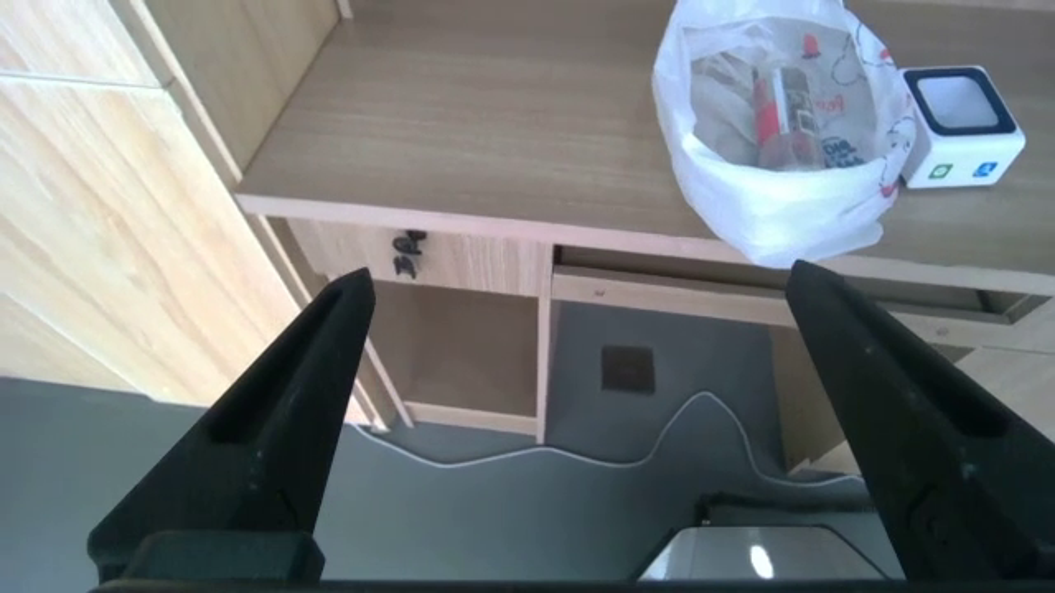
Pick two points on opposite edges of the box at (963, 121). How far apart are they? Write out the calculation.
True span ~ 11.5 cm
Endpoints: (963, 68), (963, 185)
Span in the image = 185 - 68 = 117 px
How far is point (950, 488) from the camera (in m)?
0.08
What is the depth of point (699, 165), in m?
0.41
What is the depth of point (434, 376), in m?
0.99
